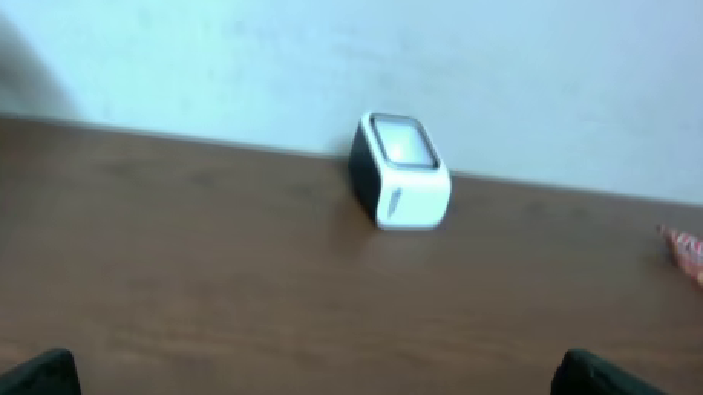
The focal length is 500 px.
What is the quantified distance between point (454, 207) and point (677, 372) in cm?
28.1

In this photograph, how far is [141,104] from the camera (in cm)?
57.9

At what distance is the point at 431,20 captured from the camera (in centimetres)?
61.5

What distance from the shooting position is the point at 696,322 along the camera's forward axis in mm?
552

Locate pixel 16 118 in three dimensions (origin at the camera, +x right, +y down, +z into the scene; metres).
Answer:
(-0.384, -0.091, 0.540)

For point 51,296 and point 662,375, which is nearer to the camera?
point 51,296

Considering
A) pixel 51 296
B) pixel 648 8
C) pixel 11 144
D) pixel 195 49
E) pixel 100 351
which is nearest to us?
pixel 100 351

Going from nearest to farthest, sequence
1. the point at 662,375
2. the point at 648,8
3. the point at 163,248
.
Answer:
the point at 163,248 < the point at 662,375 < the point at 648,8

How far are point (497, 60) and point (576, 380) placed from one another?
0.628m

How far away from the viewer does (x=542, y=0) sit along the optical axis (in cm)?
63.6

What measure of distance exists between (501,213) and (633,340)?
21.8 centimetres

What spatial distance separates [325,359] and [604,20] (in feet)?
1.908

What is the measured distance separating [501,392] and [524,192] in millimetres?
415

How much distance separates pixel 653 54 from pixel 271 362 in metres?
0.678

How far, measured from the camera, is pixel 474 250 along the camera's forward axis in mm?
558

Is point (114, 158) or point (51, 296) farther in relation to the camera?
point (114, 158)

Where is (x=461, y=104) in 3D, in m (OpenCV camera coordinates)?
(0.148, -0.125, 0.685)

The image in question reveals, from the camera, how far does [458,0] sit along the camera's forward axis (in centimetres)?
61.1

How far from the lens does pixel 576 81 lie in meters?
0.709

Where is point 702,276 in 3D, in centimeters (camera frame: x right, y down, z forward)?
(42.2, 9.5, 62.6)

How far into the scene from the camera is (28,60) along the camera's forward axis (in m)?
0.523

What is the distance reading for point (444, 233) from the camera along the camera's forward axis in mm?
575

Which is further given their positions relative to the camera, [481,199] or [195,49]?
[481,199]
